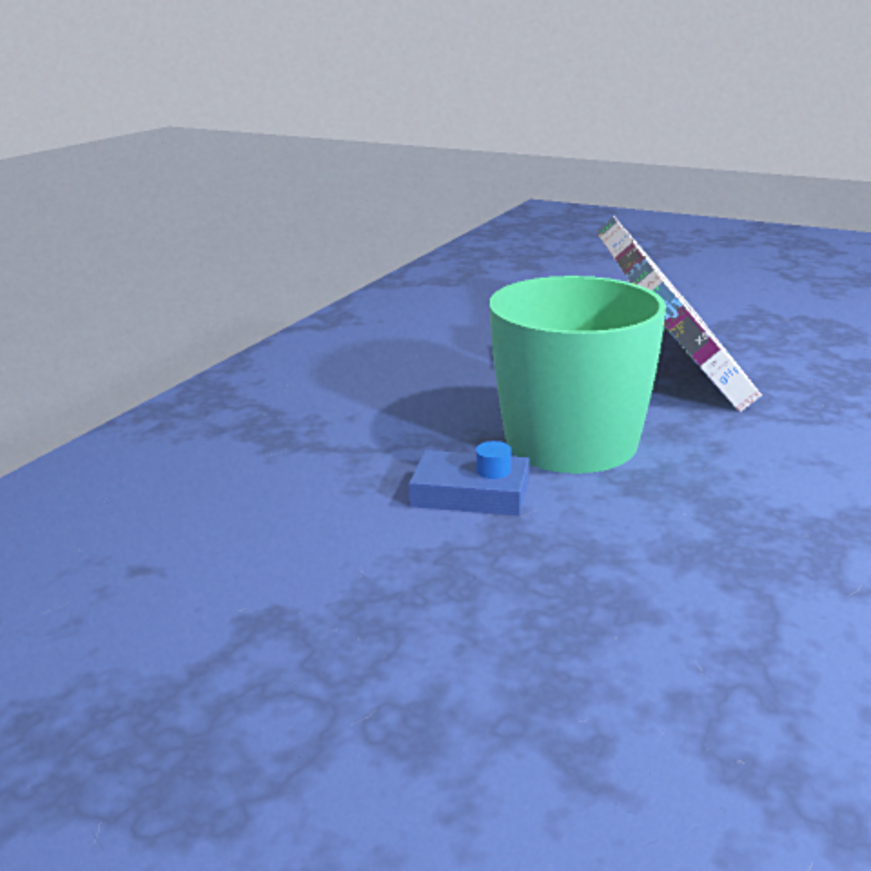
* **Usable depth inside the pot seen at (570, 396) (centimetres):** 8.5
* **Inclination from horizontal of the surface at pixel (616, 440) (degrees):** 81
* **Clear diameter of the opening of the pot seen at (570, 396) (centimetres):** 9.7
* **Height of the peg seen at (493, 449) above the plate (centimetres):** 1.4
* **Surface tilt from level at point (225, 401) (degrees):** 0
